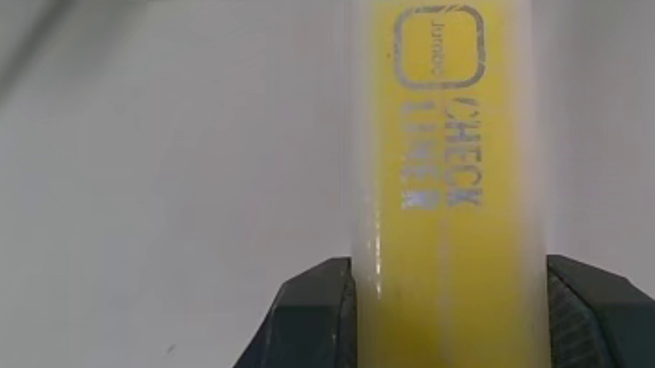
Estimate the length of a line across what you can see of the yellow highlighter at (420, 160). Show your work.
Actual span ≈ 2.1 cm
Edges: (360, 162), (532, 158)
Apparent span = √((532 - 360)² + (162 - 158)²) = 172 px
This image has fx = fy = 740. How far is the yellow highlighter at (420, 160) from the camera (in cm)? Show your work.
Distance = focal length × actual span / apparent span = 740 × 2.1 / 172 = 9.0 cm
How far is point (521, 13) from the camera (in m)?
0.092
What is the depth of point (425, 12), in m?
0.092
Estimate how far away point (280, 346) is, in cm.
7.2
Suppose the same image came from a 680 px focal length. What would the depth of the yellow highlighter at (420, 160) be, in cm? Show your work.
Distance = focal length × actual span / apparent span = 680 × 2.1 / 172 = 8.3 cm
